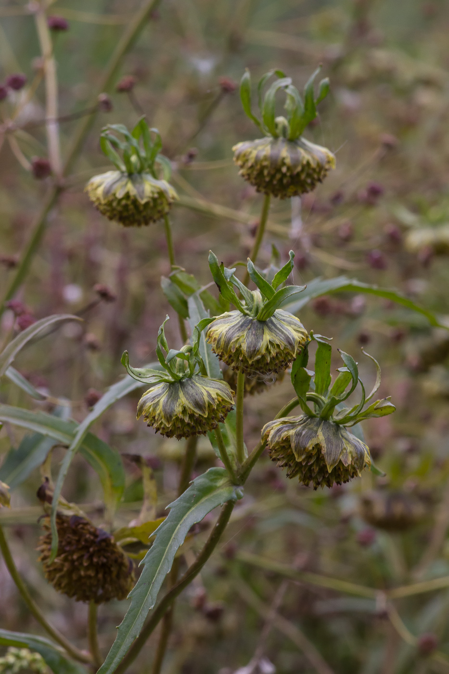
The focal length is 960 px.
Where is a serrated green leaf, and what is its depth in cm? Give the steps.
Location: (353, 287)
Opposite edges: (291, 295), (446, 325)
Span in pixels = √((446 - 291)² + (325 - 295)²) = 158 px
True span ≈ 3.5 cm
Depth = focal length · true span / span in pixels = 960 · 3.5 / 158 = 21.3 cm
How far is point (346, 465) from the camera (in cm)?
16.8
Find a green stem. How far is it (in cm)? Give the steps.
Location: (240, 418)
Opposite edges: (240, 372), (240, 463)
Span in pixels = 463 - 372 = 91 px
True span ≈ 1.7 cm
Depth = focal length · true span / span in pixels = 960 · 1.7 / 91 = 17.9 cm
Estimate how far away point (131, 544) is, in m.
0.199
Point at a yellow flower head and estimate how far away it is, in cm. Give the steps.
Location: (282, 139)
Opposite edges: (280, 71), (285, 197)
Span in pixels = √((285 - 280)² + (197 - 71)²) = 126 px
True span ≈ 2.7 cm
Depth = focal length · true span / span in pixels = 960 · 2.7 / 126 = 20.6 cm
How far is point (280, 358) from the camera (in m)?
0.168
